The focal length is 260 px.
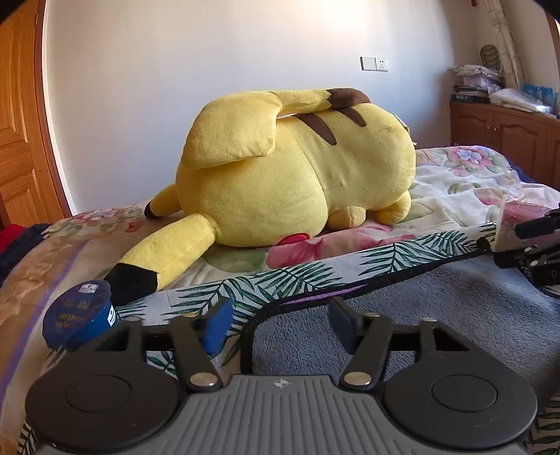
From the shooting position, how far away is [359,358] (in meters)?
0.070

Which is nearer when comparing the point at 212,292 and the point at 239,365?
the point at 239,365

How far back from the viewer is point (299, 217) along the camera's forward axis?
0.334m

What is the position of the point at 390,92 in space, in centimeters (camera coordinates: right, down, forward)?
(60.6, -85.2, 121.3)

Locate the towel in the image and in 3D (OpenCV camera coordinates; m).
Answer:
[437, 308], at (0.124, 0.053, 0.179)

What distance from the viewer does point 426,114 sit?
4.231 feet

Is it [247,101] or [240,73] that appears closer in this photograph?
[247,101]

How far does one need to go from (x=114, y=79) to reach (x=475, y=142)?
6.742 ft

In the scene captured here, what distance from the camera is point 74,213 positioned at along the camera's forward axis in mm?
1194

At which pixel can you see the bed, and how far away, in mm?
(465, 182), 504 mm

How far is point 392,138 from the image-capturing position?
1.114ft

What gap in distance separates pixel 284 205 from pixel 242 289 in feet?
0.405

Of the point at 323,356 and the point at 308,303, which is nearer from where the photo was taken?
the point at 323,356

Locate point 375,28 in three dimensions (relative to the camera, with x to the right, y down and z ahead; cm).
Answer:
(51.9, -120.3, 102.2)

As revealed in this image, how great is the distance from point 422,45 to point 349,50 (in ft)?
1.738

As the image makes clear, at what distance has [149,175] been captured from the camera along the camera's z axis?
123.3 centimetres

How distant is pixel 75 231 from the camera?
428 mm

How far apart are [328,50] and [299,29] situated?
0.189 meters

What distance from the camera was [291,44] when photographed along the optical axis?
3.409 ft
